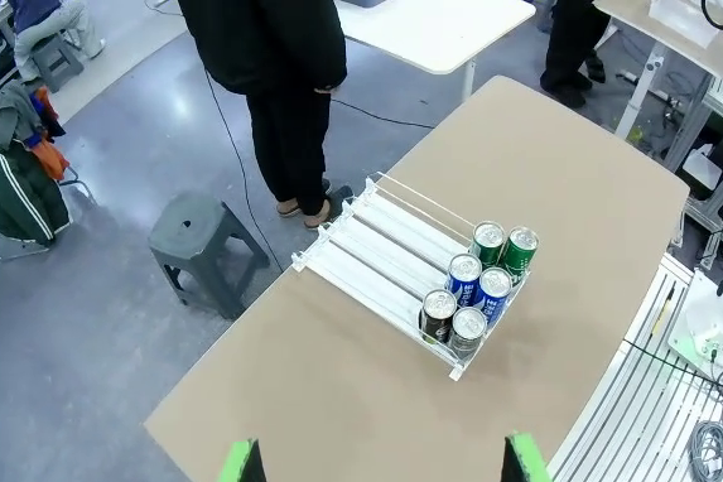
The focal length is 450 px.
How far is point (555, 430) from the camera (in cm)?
72.0
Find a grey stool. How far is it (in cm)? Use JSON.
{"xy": [189, 234], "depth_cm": 147.4}
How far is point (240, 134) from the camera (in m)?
2.251
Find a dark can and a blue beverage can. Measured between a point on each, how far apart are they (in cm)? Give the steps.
Dark can: at (439, 305), depth ≈ 68.7 cm
Blue beverage can: at (464, 268), depth ≈ 69.4 cm
Gap in the image plane ≈ 7.1 cm
Depth gap = 69.4 − 68.7 = 0.7 cm
Straight-line distance = √(gap in the image plane² + depth gap²) = √(7.1² + 0.7²) = 7.1 cm
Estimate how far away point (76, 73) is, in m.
2.746
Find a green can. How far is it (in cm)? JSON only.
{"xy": [490, 236], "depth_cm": 71.7}
